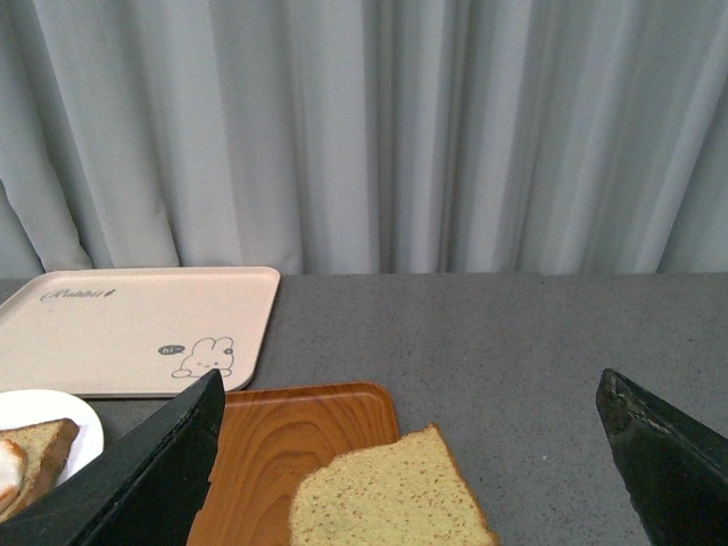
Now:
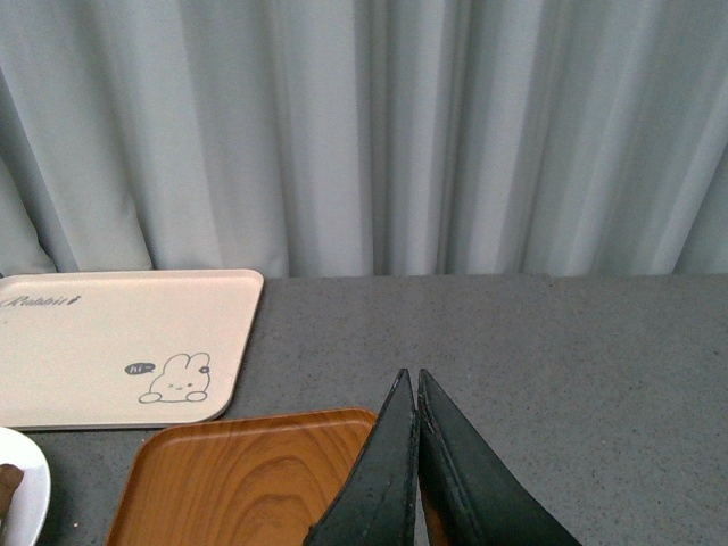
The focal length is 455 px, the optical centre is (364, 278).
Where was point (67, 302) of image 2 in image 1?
[104, 294]
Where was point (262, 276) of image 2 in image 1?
[278, 273]
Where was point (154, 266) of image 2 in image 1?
[180, 263]
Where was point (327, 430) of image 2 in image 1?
[337, 400]
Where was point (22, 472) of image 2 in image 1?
[78, 427]
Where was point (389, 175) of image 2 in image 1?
[394, 181]
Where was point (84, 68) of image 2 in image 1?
[128, 87]
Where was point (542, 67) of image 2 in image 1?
[530, 85]
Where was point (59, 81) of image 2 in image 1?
[107, 98]
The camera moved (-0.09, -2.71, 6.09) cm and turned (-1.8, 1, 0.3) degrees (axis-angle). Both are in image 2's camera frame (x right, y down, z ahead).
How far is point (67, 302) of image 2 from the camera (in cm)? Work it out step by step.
In image 1: (104, 294)
Lens distortion: small
Corrected for the turn = (104, 294) rotated by (1.8, -1, -0.3) degrees = (94, 281)
Disparity in x = 94 − 67 = 27 px
Pixels from centre = 94 − 364 = -270 px
Depth = (focal length × move right − pixels from centre × move ahead) / disparity = (455 × (-0.09) − (-270) × 6.09) / 27 = (-40.95 − (-1644.3)) / 27 = 1603.35 / 27 = 59.4 cm
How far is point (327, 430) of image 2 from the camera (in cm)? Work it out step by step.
In image 1: (337, 400)
Lens distortion: small
Corrected for the turn = (337, 400) rotated by (1.8, -1, -0.3) degrees = (330, 385)
Disparity in y = 385 − 430 = -45 px
Pixels from centre = 385 − 278 = 107 px
Depth = (focal length × move down − pixels from centre × move ahead) / disparity = (455 × (-2.71) − 107 × 6.09) / (-45) = (-1233.05 − 651.63) / (-45) = -1884.68 / (-45) = 41.9 cm
